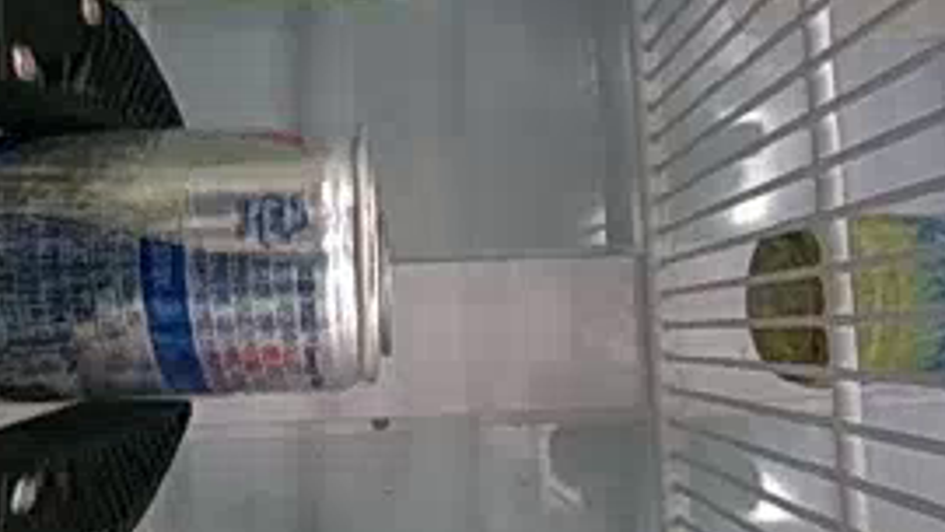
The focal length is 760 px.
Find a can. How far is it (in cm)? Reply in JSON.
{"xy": [145, 264], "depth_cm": 13.0}
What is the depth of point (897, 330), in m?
0.252
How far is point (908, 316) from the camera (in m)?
0.206
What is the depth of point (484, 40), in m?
0.437
